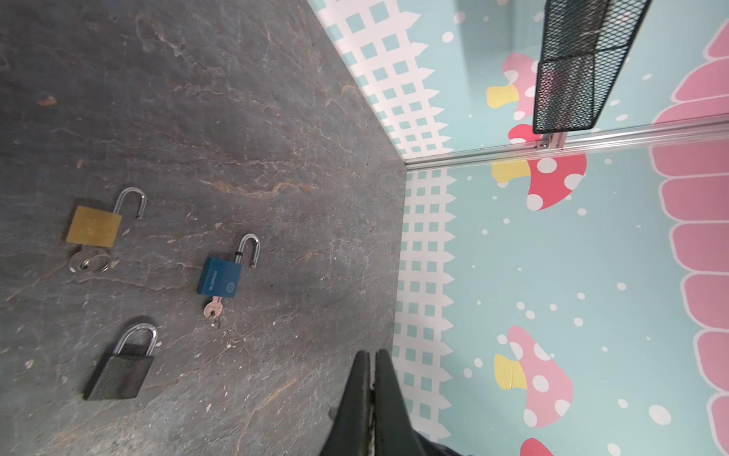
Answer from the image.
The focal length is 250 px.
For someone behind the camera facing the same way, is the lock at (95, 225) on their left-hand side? yes
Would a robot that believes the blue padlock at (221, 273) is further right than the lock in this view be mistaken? no
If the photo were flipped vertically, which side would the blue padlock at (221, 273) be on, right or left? left
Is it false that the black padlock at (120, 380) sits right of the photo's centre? yes
